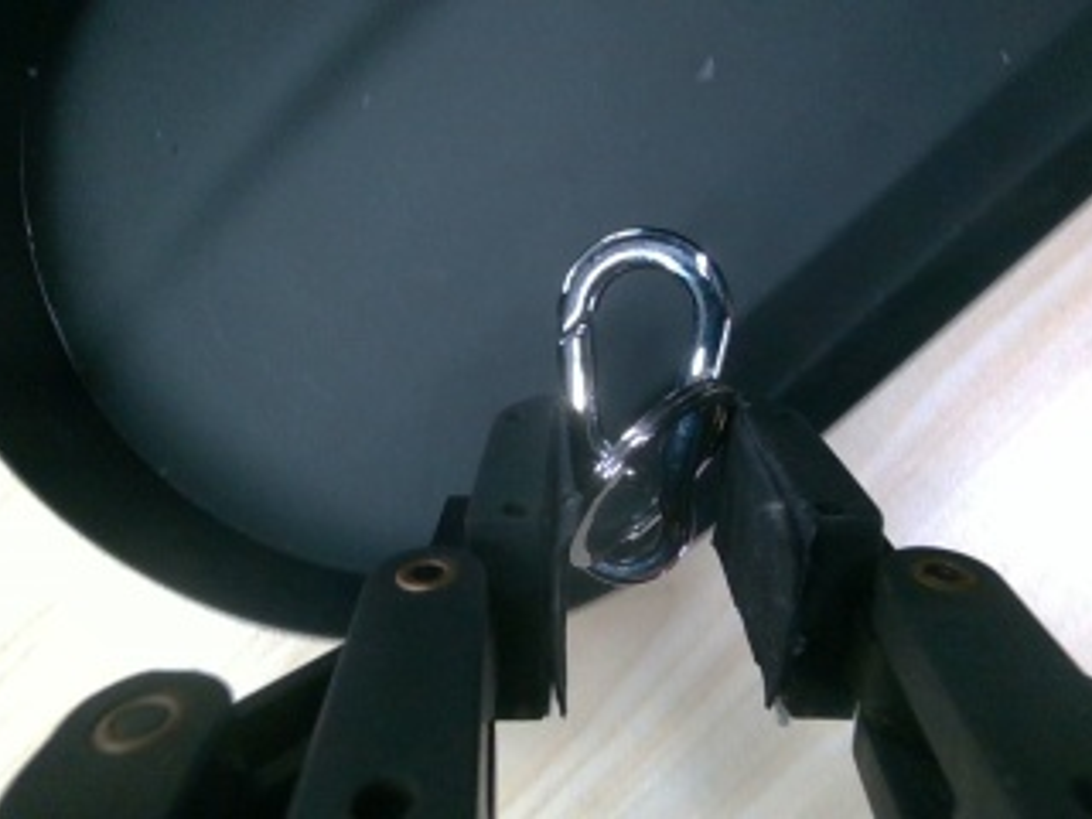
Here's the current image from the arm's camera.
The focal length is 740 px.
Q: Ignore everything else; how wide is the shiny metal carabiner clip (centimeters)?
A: Approx. 2.2 cm.
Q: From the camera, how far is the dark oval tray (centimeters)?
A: Approx. 14.0 cm.
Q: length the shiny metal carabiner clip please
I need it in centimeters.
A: Approx. 4.8 cm.
